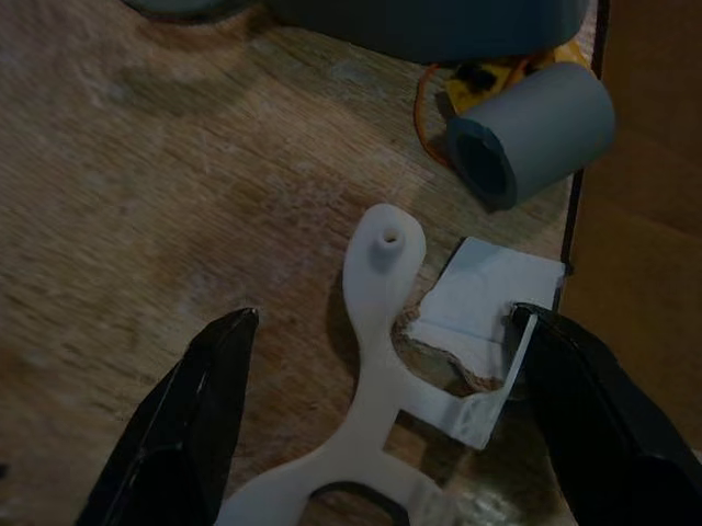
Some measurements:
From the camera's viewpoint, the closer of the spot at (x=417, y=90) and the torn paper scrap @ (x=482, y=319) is the torn paper scrap @ (x=482, y=319).
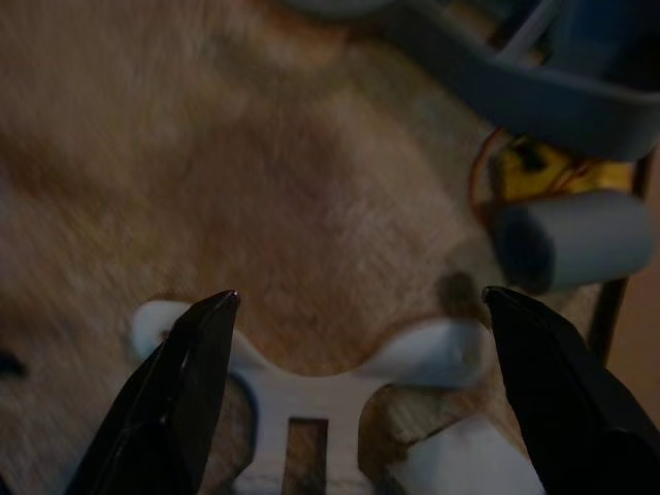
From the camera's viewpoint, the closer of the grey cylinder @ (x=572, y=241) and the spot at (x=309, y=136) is the grey cylinder @ (x=572, y=241).
